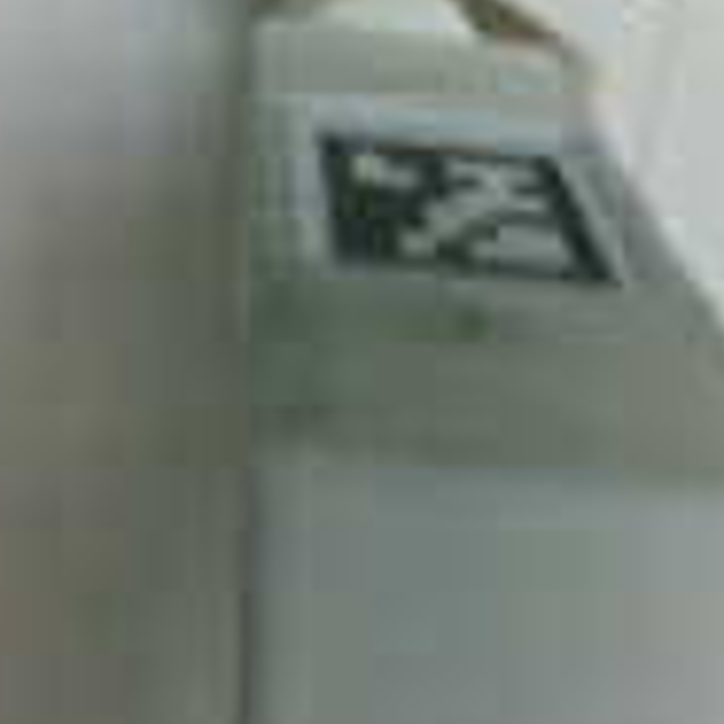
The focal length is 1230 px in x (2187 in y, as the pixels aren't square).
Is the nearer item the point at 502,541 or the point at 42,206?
the point at 502,541

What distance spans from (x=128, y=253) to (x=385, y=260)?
0.271 feet

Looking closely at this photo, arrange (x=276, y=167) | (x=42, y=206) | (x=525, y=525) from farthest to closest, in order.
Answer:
1. (x=42, y=206)
2. (x=276, y=167)
3. (x=525, y=525)

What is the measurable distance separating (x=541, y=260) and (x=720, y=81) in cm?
6.2

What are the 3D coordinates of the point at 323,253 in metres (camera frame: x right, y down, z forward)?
(-0.003, -0.004, 0.083)

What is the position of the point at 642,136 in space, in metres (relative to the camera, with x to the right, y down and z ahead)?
(0.031, -0.014, 0.136)

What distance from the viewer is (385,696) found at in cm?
6.6

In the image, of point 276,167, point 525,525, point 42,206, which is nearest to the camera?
point 525,525

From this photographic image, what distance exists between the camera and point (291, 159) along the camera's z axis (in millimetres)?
95

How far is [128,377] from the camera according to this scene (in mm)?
163

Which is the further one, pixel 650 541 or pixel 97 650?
pixel 97 650

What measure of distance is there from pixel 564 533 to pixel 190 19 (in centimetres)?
10.0

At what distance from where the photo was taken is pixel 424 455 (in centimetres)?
6.5

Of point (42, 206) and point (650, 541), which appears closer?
point (650, 541)

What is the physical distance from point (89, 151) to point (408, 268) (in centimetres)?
8.4

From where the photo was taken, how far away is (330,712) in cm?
6.6

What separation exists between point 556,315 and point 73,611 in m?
0.104

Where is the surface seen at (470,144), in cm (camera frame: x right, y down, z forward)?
(0.9, -1.0, 9.6)

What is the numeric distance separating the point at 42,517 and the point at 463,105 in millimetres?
85

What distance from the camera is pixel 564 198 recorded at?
8.5 cm

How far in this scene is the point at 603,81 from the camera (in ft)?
0.440

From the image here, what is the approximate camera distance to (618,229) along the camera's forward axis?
0.266ft

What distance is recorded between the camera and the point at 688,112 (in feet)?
0.445
